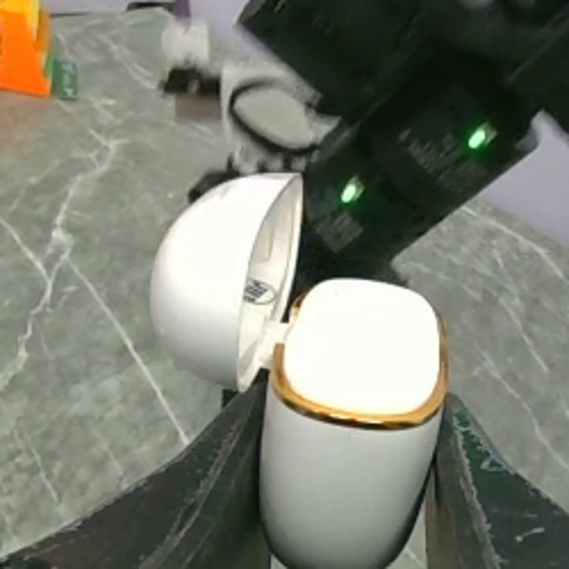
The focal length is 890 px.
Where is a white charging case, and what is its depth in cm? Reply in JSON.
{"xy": [358, 356], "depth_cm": 11.5}
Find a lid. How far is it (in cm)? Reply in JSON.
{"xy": [221, 281], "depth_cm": 10.6}
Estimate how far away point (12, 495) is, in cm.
41.2
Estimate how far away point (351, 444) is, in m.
0.102
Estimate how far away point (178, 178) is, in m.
0.680
